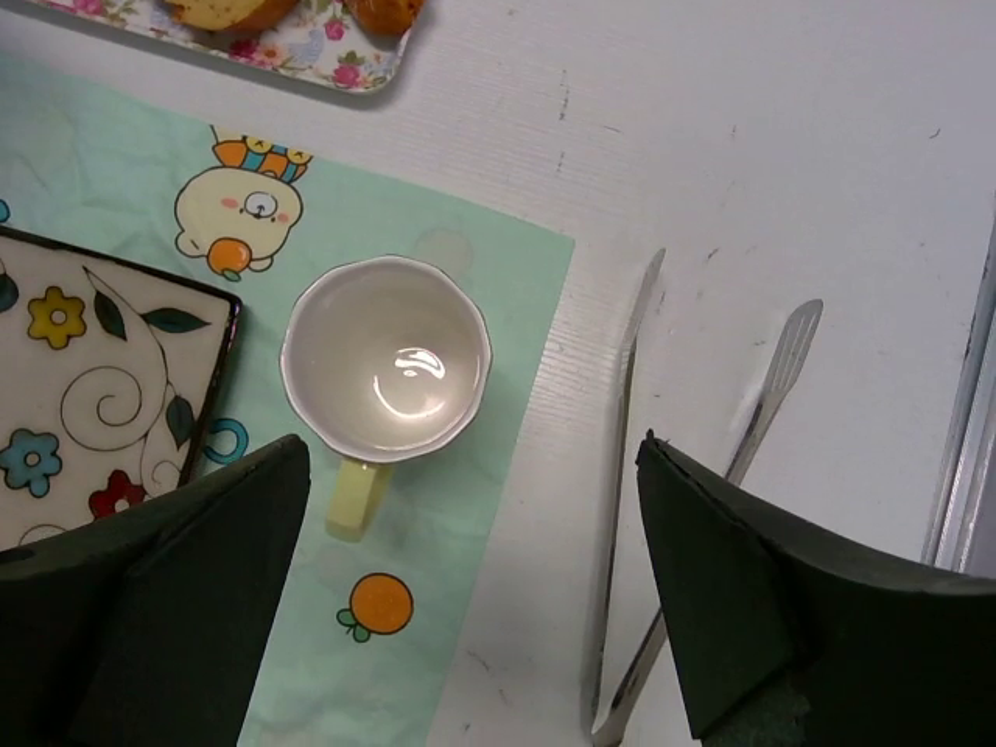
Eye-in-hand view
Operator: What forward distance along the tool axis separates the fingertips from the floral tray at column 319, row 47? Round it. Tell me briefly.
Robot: 12 inches forward.
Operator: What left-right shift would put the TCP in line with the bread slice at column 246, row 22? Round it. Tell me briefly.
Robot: That's 6 inches left.
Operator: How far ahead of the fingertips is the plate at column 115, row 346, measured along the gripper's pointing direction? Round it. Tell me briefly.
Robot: 6 inches forward.
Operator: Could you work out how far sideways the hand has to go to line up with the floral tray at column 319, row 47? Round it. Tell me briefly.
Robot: It's 4 inches left.
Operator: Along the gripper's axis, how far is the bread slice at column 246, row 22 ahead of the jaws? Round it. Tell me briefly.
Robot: 12 inches more.
